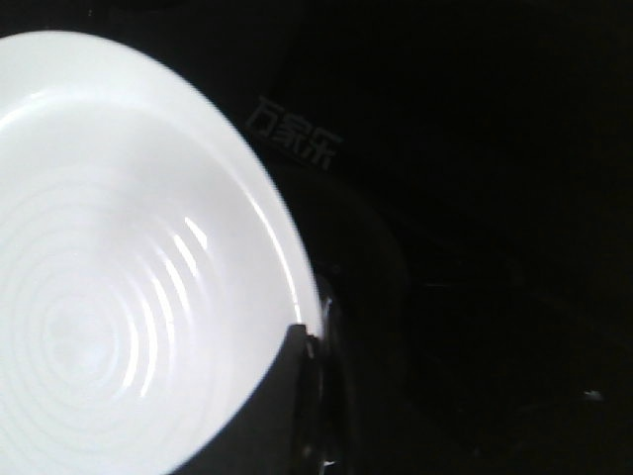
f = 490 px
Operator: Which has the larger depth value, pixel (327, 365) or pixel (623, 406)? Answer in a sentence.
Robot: Between pixel (327, 365) and pixel (623, 406), the greater distance from the camera belongs to pixel (623, 406).
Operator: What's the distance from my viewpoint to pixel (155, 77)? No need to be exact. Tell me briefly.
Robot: The camera is separated from pixel (155, 77) by 13 centimeters.
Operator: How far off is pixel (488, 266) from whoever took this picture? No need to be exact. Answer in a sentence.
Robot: The distance between the camera and pixel (488, 266) comes out to 18 centimeters.
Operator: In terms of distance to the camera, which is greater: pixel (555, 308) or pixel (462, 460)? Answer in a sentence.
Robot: Between pixel (555, 308) and pixel (462, 460), the more distant from the lens is pixel (555, 308).
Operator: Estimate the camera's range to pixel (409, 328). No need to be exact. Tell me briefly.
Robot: Along the camera's viewing axis, pixel (409, 328) is 19 centimeters out.
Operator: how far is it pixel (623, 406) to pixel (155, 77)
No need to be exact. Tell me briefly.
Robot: The estimated distance from pixel (155, 77) to pixel (623, 406) is 18 centimeters.
